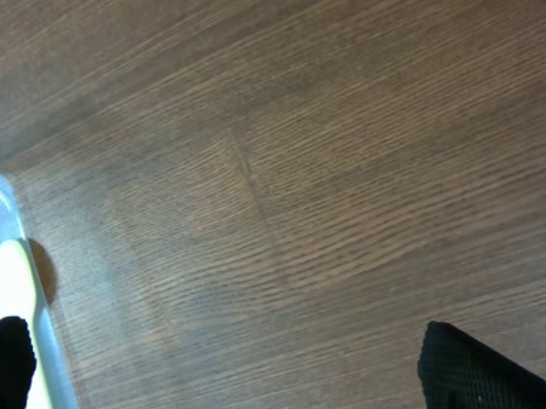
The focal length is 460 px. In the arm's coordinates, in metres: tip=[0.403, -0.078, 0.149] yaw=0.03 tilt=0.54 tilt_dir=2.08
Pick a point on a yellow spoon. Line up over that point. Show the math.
Yellow spoon: pixel (12, 272)
Where the gripper would land: (305, 249)
Offset right in the image ≈ -0.191 m
Offset up in the image ≈ -0.023 m
Image right, in the arm's axes = (cos(yaw), sin(yaw)) = (cos(0.03), sin(0.03)) = (1.000, 0.030)
Image up, in the arm's axes = (-sin(yaw), cos(yaw)) = (-0.030, 1.000)
Move = offset right × image right + offset up × image up = -0.191 × (1.000, 0.030) + (-0.023) × (-0.030, 1.000) = (-0.190, -0.029) m
Goal = tip + move = (0.403, -0.078) + (-0.190, -0.029) = (0.213, -0.107) m
Length of the move = √((-0.190)² + (-0.029)²) = 0.192 m
Lined up before the move (within 0.02 m)? 0.192 ≥ 0.02, so no
